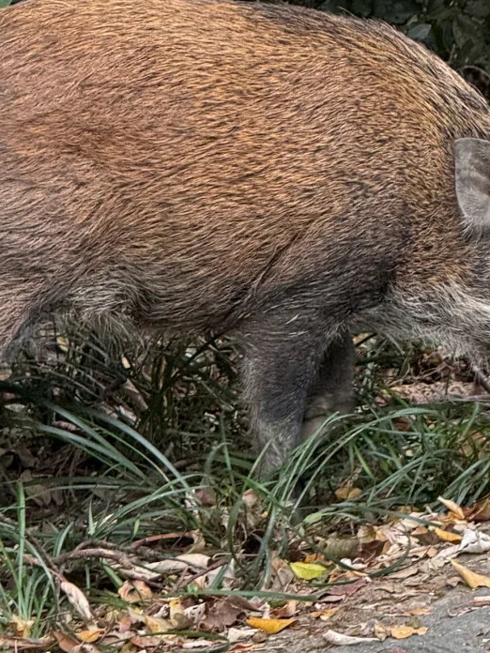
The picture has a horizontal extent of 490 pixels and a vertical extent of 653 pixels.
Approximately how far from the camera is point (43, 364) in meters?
6.58

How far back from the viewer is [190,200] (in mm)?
5819

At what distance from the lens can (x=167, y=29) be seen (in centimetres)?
594

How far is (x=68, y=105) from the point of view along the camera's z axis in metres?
5.67

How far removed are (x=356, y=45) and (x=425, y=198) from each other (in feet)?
1.93

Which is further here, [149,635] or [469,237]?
[469,237]

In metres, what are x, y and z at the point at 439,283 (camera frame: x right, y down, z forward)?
(0.69, -0.15, 6.32)

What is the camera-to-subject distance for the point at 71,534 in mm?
5984

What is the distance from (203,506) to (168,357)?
0.90m

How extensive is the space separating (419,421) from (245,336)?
0.75 meters

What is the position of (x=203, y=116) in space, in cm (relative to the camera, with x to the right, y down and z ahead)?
(-13, -68, 587)

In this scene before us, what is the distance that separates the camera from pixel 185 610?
17.3 feet

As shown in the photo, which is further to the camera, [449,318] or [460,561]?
[449,318]

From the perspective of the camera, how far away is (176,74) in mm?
5867

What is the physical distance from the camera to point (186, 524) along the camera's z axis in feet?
19.0

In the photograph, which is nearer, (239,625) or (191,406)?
(239,625)

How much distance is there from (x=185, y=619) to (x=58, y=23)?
195cm

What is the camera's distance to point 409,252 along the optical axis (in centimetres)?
623

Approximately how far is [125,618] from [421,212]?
1.85 m

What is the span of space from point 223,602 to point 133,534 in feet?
2.16

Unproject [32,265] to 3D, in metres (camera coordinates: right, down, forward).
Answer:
(-0.65, -0.19, 5.59)
